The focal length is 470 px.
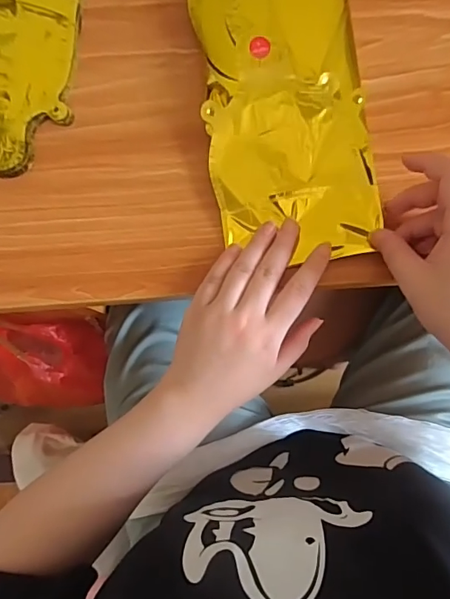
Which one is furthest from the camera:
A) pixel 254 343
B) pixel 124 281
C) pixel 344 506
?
pixel 124 281

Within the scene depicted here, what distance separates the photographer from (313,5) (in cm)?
40.7

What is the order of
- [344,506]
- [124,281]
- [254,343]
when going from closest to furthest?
[344,506] < [254,343] < [124,281]

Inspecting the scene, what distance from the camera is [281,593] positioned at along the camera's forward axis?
9.42 inches

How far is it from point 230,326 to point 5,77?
0.885 ft

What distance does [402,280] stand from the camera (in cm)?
33.3

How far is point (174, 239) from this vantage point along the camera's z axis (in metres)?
0.393

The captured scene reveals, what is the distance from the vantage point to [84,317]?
65.7 centimetres

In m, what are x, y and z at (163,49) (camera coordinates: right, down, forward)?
(-0.048, -0.196, 0.421)

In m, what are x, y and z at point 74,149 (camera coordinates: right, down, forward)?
(-0.119, -0.115, 0.410)

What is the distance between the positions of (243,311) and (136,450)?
0.140 m

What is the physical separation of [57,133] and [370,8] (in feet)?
0.872

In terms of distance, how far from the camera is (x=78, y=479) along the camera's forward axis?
1.227ft

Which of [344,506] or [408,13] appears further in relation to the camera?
[408,13]

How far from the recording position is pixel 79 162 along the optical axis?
0.408 m

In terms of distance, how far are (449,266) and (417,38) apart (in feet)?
0.670

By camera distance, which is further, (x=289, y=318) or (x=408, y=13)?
(x=408, y=13)

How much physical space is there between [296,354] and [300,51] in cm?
23.8

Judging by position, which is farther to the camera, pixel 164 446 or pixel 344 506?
pixel 164 446

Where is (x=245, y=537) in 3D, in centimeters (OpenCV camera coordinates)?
(1.3, 15.1, 27.5)

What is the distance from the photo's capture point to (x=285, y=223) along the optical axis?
37.9cm

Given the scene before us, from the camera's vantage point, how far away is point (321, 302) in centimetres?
65.3

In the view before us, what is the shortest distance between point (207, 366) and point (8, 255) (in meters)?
0.186
